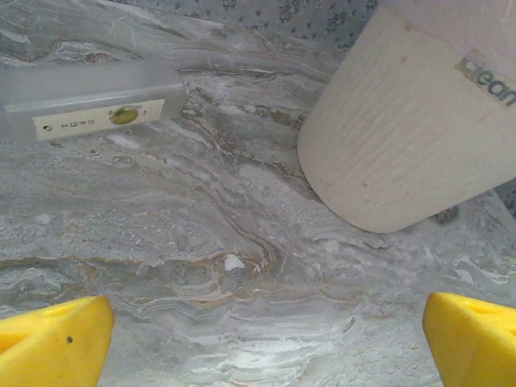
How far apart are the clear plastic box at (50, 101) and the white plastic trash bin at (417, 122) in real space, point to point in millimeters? Between the clear plastic box at (50, 101) and the white plastic trash bin at (417, 122), the distance is 328 millimeters.
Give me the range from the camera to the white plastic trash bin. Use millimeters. Seen from the camera, the white plastic trash bin lies at a depth of 282 millimeters.
